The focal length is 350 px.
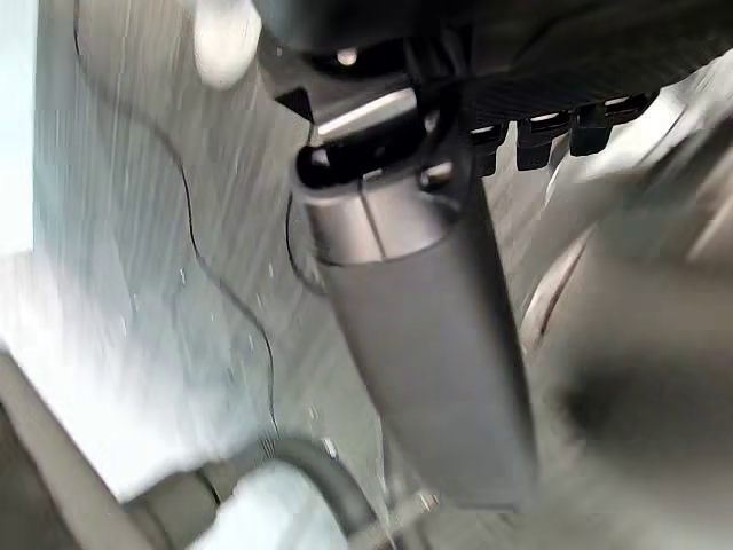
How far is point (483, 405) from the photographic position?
0.061 m

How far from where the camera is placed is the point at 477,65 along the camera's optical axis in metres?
0.047

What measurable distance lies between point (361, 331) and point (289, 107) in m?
0.037

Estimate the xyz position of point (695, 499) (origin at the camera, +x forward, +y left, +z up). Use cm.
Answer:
(19.1, -18.2, -12.4)

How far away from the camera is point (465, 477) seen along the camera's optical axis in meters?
0.071

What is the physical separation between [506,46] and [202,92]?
2.813 feet

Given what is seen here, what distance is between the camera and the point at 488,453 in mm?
67

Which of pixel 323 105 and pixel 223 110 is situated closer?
pixel 323 105

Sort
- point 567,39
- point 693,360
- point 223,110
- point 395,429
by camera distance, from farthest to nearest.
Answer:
point 223,110 > point 693,360 > point 395,429 > point 567,39

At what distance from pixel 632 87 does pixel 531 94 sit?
0.018 metres

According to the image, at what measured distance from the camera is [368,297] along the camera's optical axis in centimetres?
5.2

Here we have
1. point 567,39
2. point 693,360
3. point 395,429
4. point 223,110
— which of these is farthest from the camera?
point 223,110

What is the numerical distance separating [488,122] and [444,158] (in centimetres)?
2.9

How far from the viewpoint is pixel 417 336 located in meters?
0.054

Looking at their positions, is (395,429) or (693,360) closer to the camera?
(395,429)

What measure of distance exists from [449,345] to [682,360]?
201 millimetres

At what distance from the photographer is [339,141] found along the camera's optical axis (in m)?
0.050

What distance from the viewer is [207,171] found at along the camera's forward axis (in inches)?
30.62

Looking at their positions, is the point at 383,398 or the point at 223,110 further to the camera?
the point at 223,110

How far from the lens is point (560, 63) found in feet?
0.162

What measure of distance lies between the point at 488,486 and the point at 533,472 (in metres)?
0.010

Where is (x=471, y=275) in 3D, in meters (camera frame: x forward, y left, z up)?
(0.050, -0.014, 0.001)

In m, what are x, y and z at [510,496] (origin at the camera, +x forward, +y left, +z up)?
(0.073, -0.029, -0.046)
